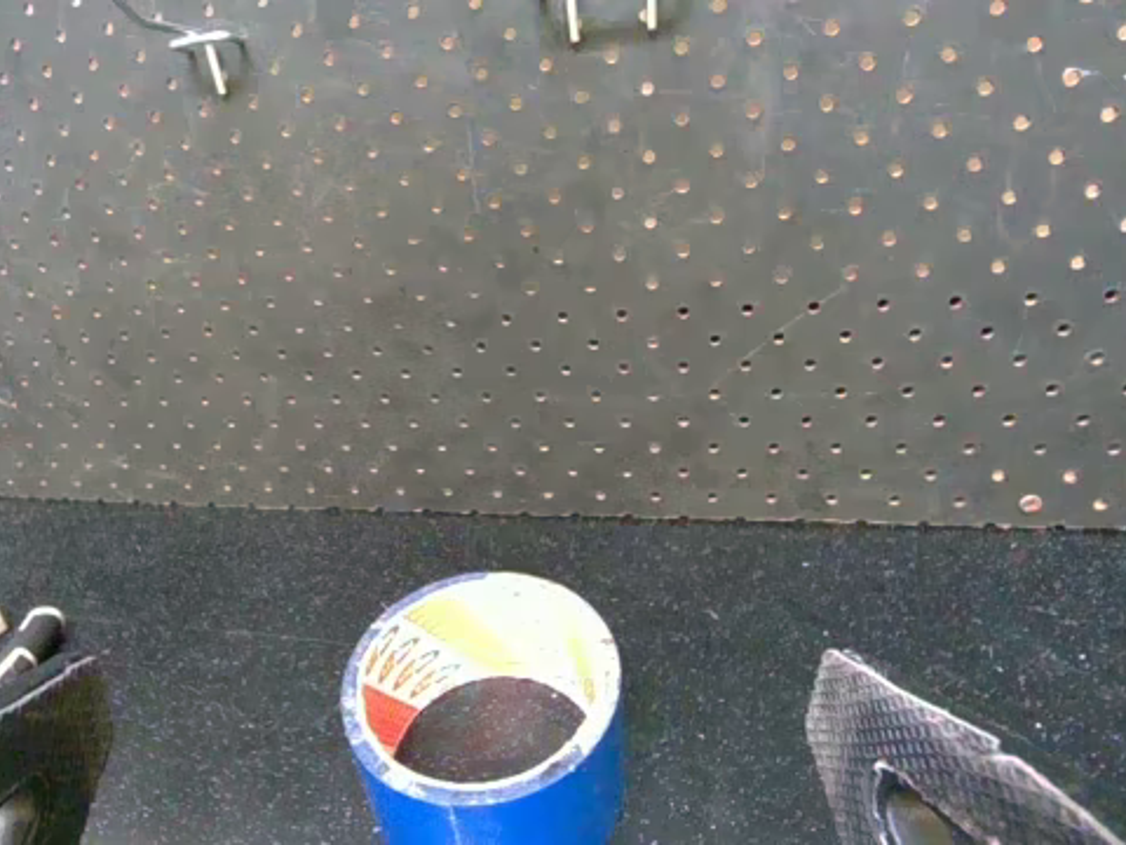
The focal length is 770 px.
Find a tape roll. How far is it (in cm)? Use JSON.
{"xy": [482, 672], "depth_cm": 29.2}
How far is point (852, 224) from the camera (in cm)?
29.8
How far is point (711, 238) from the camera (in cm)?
31.4
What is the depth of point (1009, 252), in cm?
28.8
